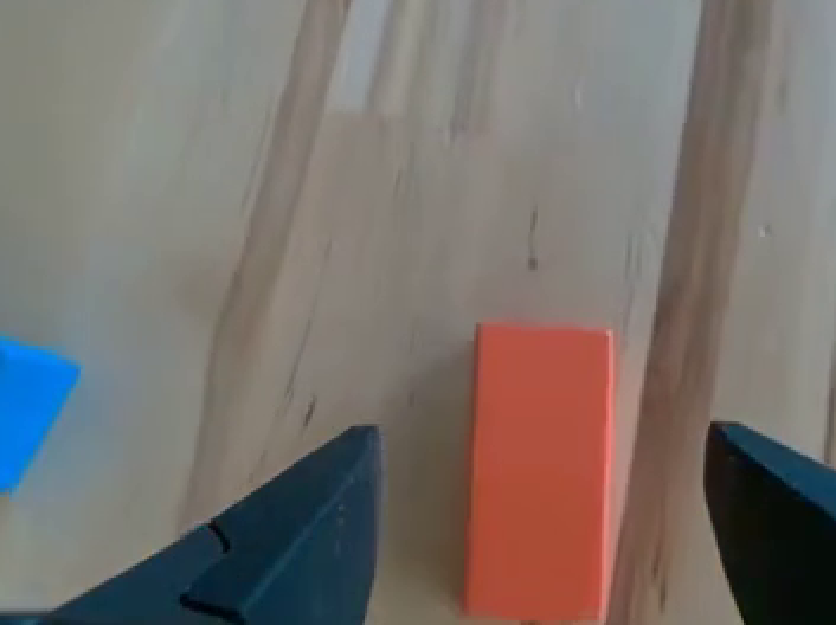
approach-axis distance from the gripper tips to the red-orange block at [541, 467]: 4.2 cm.
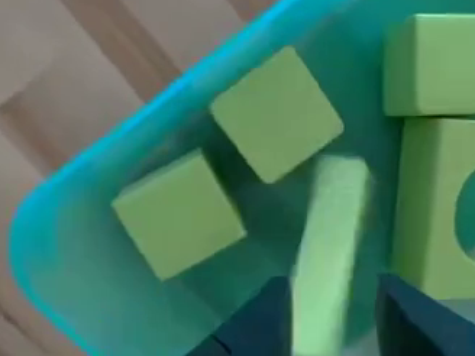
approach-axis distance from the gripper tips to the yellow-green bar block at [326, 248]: 2.8 cm.
